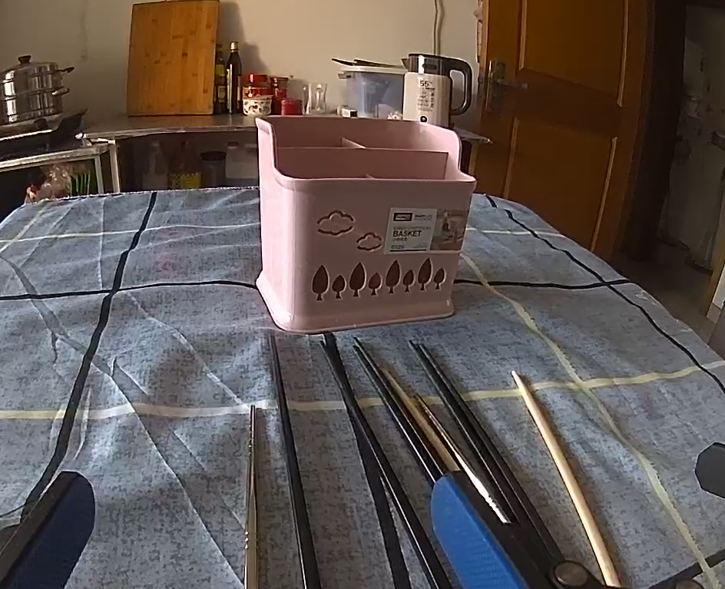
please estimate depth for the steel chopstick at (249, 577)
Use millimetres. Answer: It's roughly 159 mm from the lens.
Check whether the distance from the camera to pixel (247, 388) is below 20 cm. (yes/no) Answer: no
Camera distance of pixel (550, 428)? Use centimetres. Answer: It's roughly 26.5 cm from the lens.
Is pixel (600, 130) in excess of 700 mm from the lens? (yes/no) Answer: yes
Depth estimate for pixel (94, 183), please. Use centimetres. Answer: About 118.0 cm.
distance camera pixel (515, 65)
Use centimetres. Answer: Roughly 141.9 cm.
